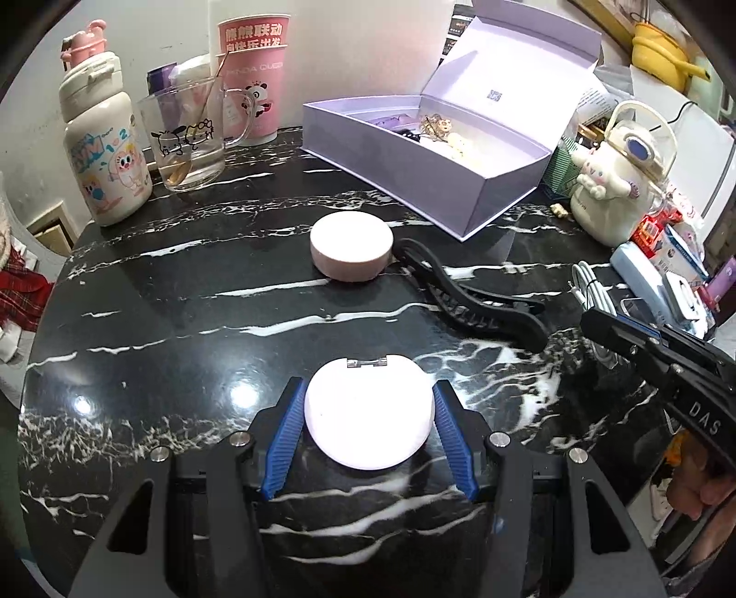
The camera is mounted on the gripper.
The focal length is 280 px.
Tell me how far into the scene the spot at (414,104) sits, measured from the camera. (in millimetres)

about 347 mm

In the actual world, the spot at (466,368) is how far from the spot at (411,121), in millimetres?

about 285 mm

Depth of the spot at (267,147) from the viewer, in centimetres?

about 29.1 cm

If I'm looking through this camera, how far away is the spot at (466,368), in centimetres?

about 14.5 cm

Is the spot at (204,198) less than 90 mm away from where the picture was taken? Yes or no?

no

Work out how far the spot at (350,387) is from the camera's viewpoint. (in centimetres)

about 11.5 cm

